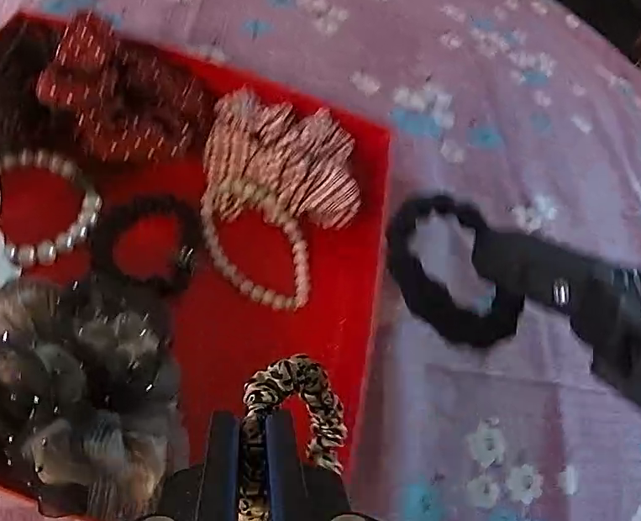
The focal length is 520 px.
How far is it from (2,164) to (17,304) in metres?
0.09

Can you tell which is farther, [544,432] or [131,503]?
[544,432]

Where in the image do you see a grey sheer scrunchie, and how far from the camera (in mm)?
(55, 396), 141 mm

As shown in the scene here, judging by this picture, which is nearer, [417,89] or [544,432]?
[544,432]

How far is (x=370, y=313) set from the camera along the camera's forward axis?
0.744 feet

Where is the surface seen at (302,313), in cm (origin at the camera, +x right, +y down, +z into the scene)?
(-0.9, 2.5, 24.6)

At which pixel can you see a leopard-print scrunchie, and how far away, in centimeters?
(301, 386), 14.3 centimeters

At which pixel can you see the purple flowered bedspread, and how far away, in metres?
(492,85), 0.443 metres

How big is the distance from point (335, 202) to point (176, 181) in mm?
81

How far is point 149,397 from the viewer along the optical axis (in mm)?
168

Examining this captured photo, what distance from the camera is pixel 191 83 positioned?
26.7cm

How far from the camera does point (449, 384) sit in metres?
0.26

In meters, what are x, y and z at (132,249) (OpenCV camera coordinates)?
(-0.087, -0.005, 0.228)

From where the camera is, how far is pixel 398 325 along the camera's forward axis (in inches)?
10.55

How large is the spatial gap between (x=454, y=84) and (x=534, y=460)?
0.30m

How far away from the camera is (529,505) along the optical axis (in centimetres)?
24.5

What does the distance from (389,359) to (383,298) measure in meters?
0.03

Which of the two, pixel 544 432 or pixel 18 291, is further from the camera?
pixel 544 432

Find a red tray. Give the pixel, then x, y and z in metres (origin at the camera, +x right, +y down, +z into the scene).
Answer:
(257, 337), at (-0.028, 0.035, 0.232)

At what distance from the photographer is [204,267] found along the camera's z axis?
23.8 centimetres

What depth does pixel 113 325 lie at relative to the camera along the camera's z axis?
0.17 metres

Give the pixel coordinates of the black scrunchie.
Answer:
(450, 270)
